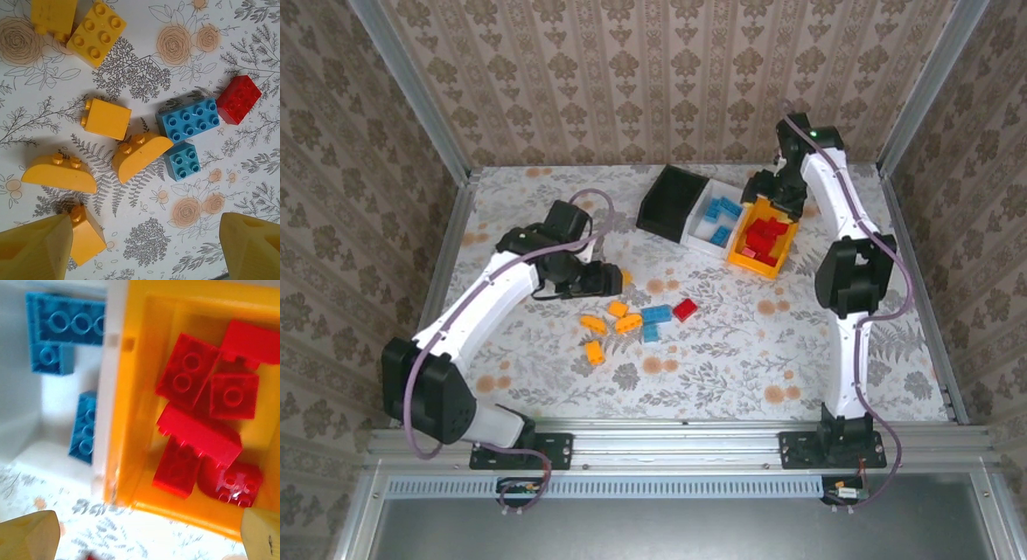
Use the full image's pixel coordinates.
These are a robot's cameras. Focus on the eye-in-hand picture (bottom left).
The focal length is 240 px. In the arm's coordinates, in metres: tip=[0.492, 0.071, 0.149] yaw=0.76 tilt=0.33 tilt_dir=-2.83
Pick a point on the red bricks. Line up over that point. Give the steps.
Red bricks: pixel (194, 435)
Going straight down, the gripper lands at: (185, 440)
Error right in the image ≈ 0.006 m
Error up in the image ≈ 0.004 m
Image right, in the arm's axes = (cos(yaw), sin(yaw)) = (cos(0.76), sin(0.76)) = (0.725, 0.689)
Image up, in the arm's axes = (-sin(yaw), cos(yaw)) = (-0.689, 0.725)
Move = error right * image right + error up * image up = 0.006 * (0.725, 0.689) + 0.004 * (-0.689, 0.725) = (0.002, 0.007) m
Target = tip + move = (0.492, 0.071) + (0.002, 0.007) = (0.494, 0.078) m
Distance to move = sqrt(0.002^2 + 0.007^2) = 0.007 m
Lined up already (within 0.02 m)? 0.007 < 0.02, so yes
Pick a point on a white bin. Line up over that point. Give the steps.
White bin: pixel (4, 416)
Going straight down, the gripper lands at: (185, 440)
Error right in the image ≈ -0.152 m
Error up in the image ≈ 0.012 m
Image right, in the arm's axes = (cos(yaw), sin(yaw)) = (cos(0.76), sin(0.76)) = (0.725, 0.689)
Image up, in the arm's axes = (-sin(yaw), cos(yaw)) = (-0.689, 0.725)
Move = error right * image right + error up * image up = -0.152 * (0.725, 0.689) + 0.012 * (-0.689, 0.725) = (-0.118, -0.096) m
Target = tip + move = (0.492, 0.071) + (-0.118, -0.096) = (0.374, -0.025) m
Distance to move = sqrt((-0.118)^2 + (-0.096)^2) = 0.152 m
Lined up already (within 0.02 m)? 0.152 >= 0.02, so no
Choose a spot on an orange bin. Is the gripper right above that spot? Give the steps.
Orange bin: pixel (121, 435)
Going straight down, the gripper lands at: (185, 440)
Error right in the image ≈ -0.033 m
Error up in the image ≈ 0.015 m
Image right, in the arm's axes = (cos(yaw), sin(yaw)) = (cos(0.76), sin(0.76)) = (0.725, 0.689)
Image up, in the arm's axes = (-sin(yaw), cos(yaw)) = (-0.689, 0.725)
Move = error right * image right + error up * image up = -0.033 * (0.725, 0.689) + 0.015 * (-0.689, 0.725) = (-0.034, -0.012) m
Target = tip + move = (0.492, 0.071) + (-0.034, -0.012) = (0.458, 0.059) m
Distance to move = sqrt((-0.034)^2 + (-0.012)^2) = 0.036 m
Lined up (within 0.02 m)? 0.036 >= 0.02, so no
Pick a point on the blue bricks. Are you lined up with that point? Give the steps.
Blue bricks: pixel (65, 323)
Going straight down, the gripper lands at: (185, 440)
Error right in the image ≈ -0.089 m
Error up in the image ≈ 0.083 m
Image right, in the arm's axes = (cos(yaw), sin(yaw)) = (cos(0.76), sin(0.76)) = (0.725, 0.689)
Image up, in the arm's axes = (-sin(yaw), cos(yaw)) = (-0.689, 0.725)
Move = error right * image right + error up * image up = -0.089 * (0.725, 0.689) + 0.083 * (-0.689, 0.725) = (-0.122, -0.001) m
Target = tip + move = (0.492, 0.071) + (-0.122, -0.001) = (0.370, 0.070) m
Distance to move = sqrt((-0.122)^2 + (-0.001)^2) = 0.122 m
Lined up (within 0.02 m)? 0.122 >= 0.02, so no
